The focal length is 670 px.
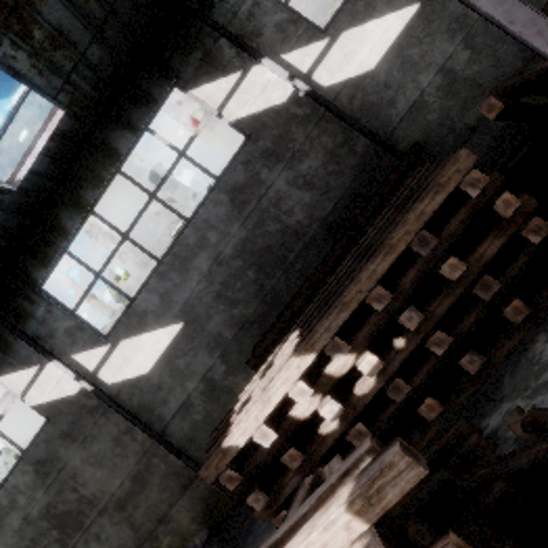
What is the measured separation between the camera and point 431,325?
9.05 metres

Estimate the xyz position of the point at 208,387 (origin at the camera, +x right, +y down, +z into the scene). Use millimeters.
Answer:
(-1567, 2666, 15242)

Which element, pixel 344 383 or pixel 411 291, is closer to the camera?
pixel 411 291

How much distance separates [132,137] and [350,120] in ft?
15.1

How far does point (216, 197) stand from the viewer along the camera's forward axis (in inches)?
592

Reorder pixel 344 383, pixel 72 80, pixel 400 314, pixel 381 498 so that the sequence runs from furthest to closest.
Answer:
pixel 72 80, pixel 344 383, pixel 400 314, pixel 381 498

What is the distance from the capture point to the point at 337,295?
9.42m

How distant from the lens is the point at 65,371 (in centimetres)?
1491

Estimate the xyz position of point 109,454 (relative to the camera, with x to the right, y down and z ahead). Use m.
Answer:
(-3.94, 4.37, 15.27)

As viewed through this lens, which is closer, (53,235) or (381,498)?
(381,498)

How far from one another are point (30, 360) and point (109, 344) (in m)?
2.03

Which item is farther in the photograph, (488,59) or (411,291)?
(488,59)

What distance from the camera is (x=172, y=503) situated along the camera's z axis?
1535 centimetres

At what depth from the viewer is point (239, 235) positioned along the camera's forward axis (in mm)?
15104

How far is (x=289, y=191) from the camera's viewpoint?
1509cm

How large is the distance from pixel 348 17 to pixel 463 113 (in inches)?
120

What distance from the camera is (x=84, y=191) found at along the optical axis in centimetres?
1498

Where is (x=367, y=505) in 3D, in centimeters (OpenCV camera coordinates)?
(56, 149, 435)

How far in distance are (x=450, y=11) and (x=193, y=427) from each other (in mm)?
10102

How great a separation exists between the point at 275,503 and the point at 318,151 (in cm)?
825

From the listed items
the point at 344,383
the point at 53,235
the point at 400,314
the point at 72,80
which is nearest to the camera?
the point at 400,314

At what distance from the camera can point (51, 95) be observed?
41.3ft

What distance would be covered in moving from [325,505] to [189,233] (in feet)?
36.0
